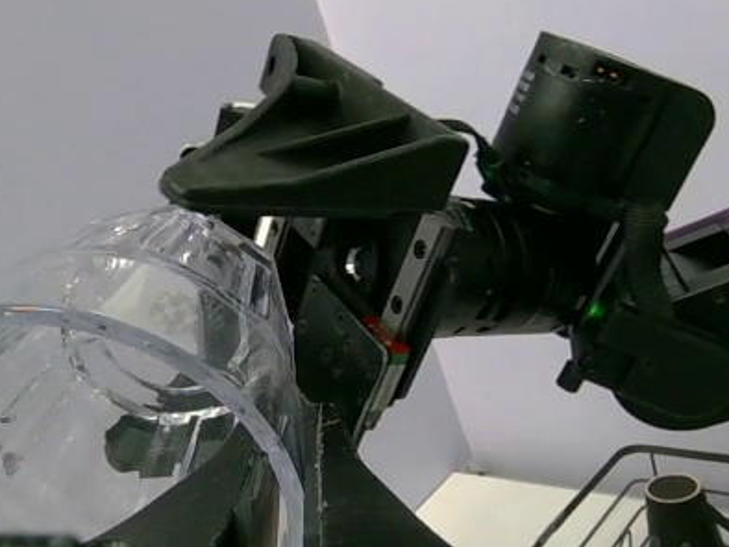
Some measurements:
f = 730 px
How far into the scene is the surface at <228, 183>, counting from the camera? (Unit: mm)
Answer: 166 mm
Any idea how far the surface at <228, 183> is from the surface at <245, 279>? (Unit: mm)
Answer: 22 mm
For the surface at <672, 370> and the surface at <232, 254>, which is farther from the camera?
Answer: The surface at <672, 370>
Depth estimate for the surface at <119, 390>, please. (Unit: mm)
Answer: 178 mm
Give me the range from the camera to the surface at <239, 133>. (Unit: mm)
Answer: 194 mm
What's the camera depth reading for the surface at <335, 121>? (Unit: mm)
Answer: 232 mm
